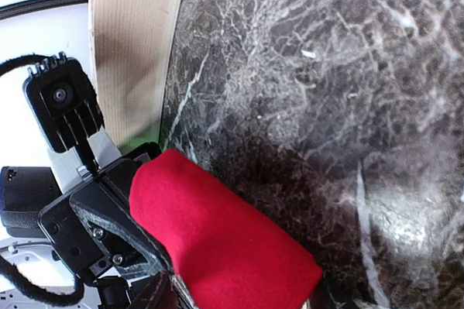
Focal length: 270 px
Operator: fingers to the red fabric sock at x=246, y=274 how far
(Unit: cm)
Robot: Around 0.4 cm, I'd say.
